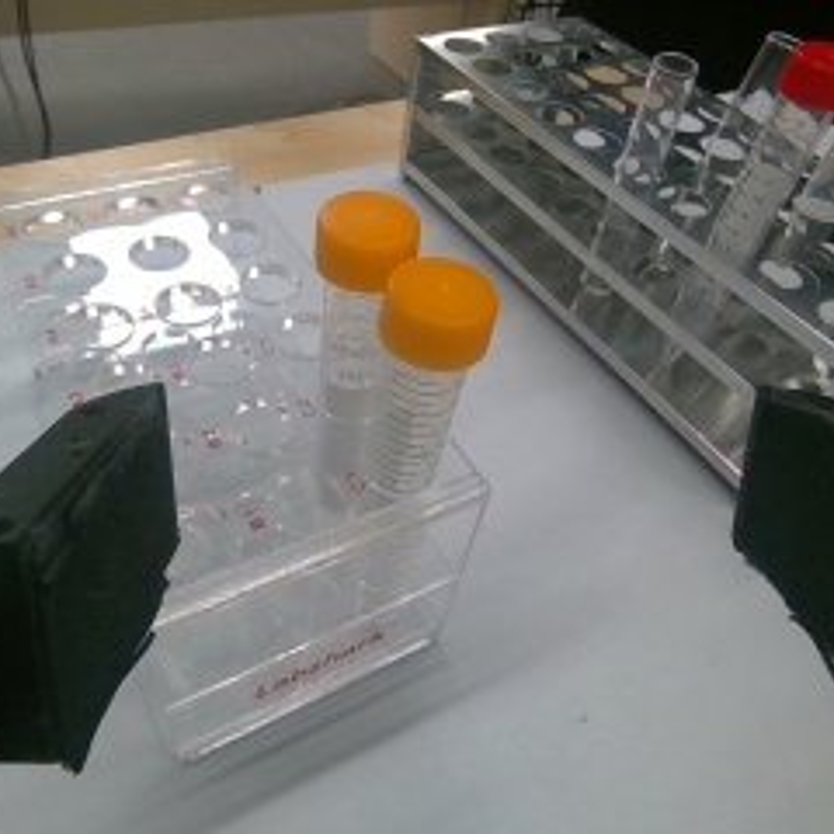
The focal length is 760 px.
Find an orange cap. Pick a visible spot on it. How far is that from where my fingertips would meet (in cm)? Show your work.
Where the fingertips would meet: pixel (445, 430), depth ≈ 11.2 cm
Orange cap: pixel (366, 217), depth ≈ 14.8 cm
Forward = object depth - fingertip depth = 14.8 - 11.2 = 3.6 cm
Right of the fingertips ≈ -1.2 cm
Down from the fingertips ≈ -4.1 cm
Straight-line distance = √(forward² + right² + down²) = √(3.6² + (-1.2)² + (-4.1)²) = 5.6 cm
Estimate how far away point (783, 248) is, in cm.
25.1
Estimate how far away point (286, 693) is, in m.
0.192
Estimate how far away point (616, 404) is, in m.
0.298
